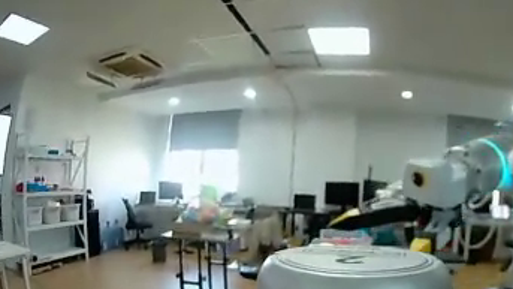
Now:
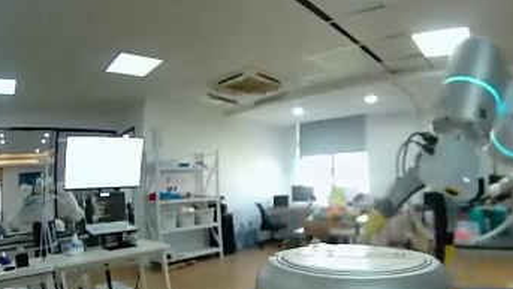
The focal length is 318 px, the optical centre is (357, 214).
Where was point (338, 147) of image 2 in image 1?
[210, 142]
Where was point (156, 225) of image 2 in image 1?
[22, 221]
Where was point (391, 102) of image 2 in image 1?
[269, 99]
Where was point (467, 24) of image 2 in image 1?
[369, 26]
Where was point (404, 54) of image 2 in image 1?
[294, 49]
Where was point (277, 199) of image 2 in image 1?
[143, 196]
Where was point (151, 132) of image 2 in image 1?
[25, 112]
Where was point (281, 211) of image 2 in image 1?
[147, 209]
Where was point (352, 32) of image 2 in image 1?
[247, 18]
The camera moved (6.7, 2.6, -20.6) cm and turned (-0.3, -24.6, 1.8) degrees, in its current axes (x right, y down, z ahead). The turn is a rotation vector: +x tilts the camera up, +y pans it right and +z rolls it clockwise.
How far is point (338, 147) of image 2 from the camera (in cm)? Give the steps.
Same point in image 1: (210, 142)
Lens distortion: too large to triangulate
Depth ≈ 548.8 cm
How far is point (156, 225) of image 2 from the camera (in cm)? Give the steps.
Same point in image 1: (22, 221)
Lens distortion: too large to triangulate
Depth ≈ 390.2 cm
